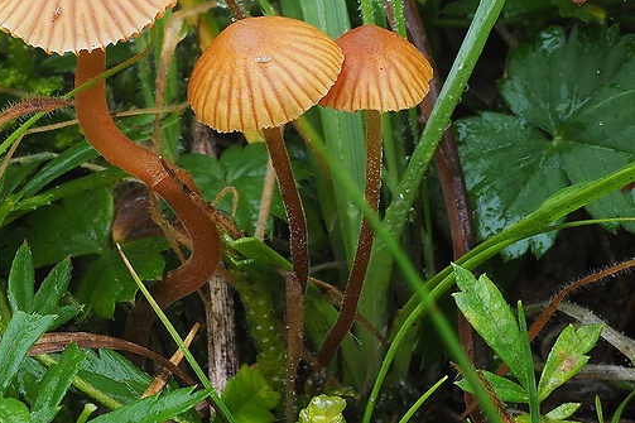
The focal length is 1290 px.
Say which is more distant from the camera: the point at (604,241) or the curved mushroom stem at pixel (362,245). point at (604,241)
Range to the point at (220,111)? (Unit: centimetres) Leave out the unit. 12.2
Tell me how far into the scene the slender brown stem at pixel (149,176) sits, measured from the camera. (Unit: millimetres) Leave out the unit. 133
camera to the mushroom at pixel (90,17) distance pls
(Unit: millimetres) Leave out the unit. 117
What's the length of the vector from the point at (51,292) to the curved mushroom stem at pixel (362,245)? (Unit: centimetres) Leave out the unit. 3.3
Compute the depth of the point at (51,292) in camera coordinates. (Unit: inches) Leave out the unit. 5.4
